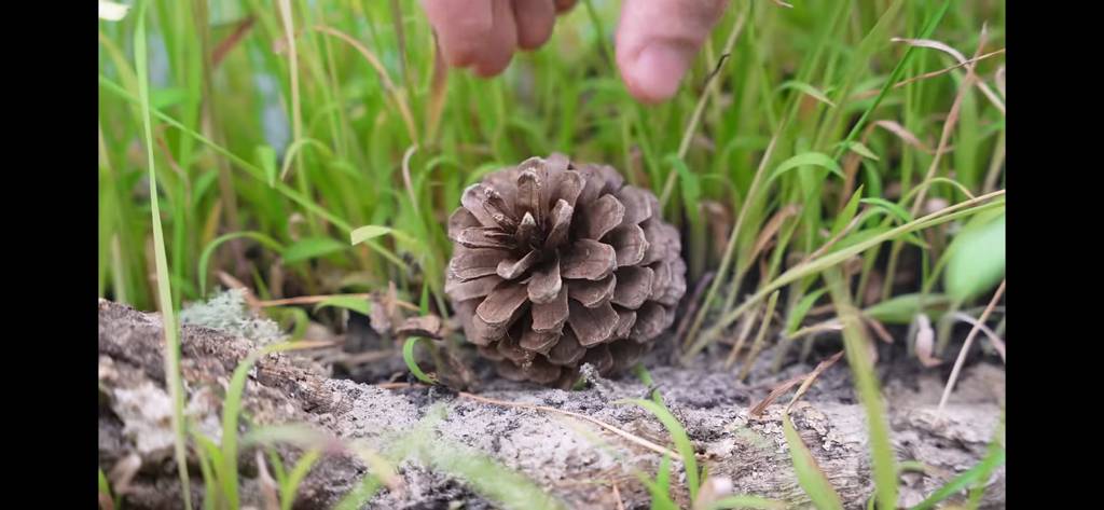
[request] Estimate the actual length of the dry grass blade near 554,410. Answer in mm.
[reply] 67 mm
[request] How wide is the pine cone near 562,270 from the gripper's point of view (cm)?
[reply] 5.6 cm
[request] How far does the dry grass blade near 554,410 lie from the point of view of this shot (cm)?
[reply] 23.5 cm
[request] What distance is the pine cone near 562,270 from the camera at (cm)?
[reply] 25.2 cm
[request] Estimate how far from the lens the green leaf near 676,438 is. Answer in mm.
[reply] 217 mm
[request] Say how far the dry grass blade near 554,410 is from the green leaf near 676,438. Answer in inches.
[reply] 1.2 in
